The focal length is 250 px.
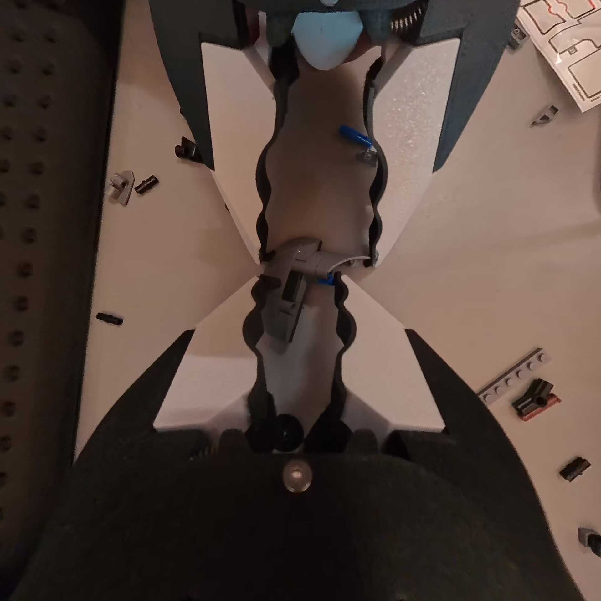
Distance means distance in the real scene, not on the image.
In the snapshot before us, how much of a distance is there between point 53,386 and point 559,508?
322 mm

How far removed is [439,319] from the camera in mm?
160

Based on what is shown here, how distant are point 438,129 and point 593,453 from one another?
20.7 cm

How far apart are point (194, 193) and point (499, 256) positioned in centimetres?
20.5

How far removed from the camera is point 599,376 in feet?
0.50

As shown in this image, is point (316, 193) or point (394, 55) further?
point (316, 193)

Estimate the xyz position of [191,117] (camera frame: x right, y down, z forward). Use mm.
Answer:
(-41, -68, 94)

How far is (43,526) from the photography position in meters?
0.16

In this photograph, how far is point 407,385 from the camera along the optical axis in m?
0.07

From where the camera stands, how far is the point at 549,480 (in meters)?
0.15

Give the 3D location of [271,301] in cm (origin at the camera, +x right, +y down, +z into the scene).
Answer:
(-1.7, 0.1, 14.9)

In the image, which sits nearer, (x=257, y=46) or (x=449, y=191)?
(x=257, y=46)

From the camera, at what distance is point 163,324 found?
173 millimetres

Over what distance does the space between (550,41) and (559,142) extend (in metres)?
0.06

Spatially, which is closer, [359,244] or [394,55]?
[394,55]

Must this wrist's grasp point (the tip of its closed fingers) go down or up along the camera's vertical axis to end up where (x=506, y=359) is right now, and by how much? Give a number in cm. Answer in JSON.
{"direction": "down", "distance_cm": 5.2}

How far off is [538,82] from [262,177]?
191mm

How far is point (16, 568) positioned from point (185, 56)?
290 millimetres

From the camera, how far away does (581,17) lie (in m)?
0.15

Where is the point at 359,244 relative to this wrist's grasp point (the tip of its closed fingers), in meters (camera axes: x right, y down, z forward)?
(0.038, -0.022, 0.013)

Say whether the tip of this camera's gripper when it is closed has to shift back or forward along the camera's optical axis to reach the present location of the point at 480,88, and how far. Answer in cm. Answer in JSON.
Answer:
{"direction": "back", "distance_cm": 7.0}

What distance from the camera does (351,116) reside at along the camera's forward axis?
0.553ft

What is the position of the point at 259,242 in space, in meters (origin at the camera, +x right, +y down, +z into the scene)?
(-0.023, -0.032, 0.139)

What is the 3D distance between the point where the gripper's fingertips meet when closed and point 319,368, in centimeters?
6.2

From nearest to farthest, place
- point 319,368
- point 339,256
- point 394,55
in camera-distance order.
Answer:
point 394,55
point 339,256
point 319,368

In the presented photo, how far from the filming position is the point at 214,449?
0.07 meters

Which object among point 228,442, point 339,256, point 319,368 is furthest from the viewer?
point 319,368
